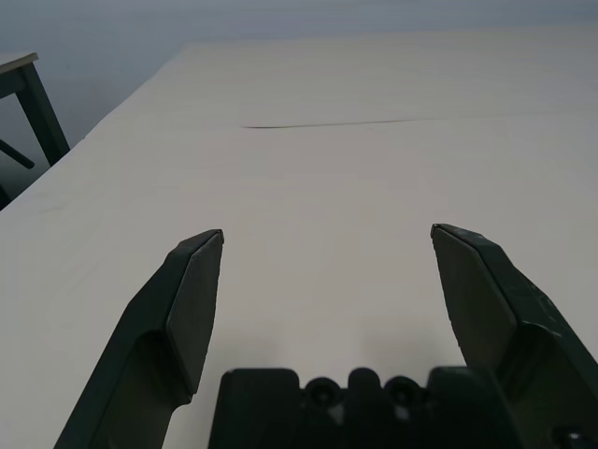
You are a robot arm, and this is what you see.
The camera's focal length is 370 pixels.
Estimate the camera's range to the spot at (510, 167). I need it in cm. 30.8 centimetres.
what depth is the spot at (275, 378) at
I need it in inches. 2.6 inches.
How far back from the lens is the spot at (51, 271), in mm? 212 millimetres.
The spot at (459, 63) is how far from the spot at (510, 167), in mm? 335 millimetres.
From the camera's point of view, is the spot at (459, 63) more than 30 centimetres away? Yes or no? Yes.
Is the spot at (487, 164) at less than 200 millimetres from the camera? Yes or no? No.
